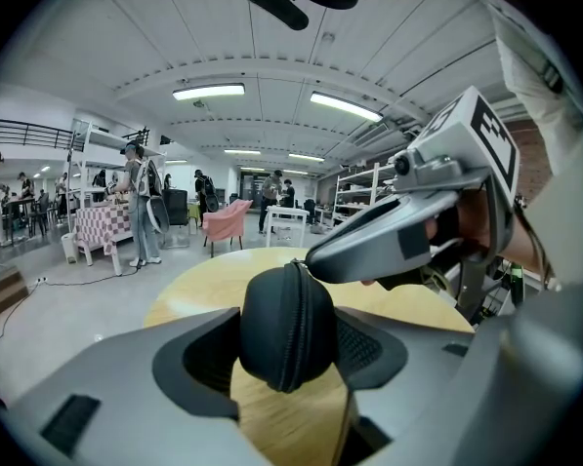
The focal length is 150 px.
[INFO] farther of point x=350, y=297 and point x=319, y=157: Point x=319, y=157
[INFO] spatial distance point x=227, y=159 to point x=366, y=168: 4.6 m
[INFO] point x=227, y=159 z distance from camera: 4.8 m
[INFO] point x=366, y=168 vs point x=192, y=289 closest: Point x=192, y=289
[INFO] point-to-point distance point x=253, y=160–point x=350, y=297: 5.7 m
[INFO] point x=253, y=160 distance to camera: 5.0 m
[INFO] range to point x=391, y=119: 2.2 m
